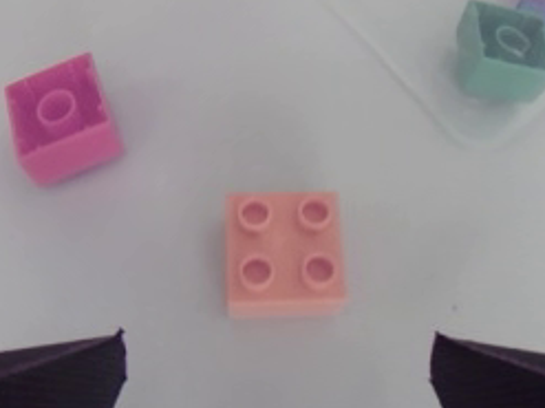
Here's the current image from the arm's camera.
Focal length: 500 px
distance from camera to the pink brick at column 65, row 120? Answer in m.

0.140 m

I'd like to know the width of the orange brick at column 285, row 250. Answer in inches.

1.2 in

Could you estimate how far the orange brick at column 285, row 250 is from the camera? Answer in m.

0.131 m

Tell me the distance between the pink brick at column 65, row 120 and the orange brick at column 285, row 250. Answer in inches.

3.0 in

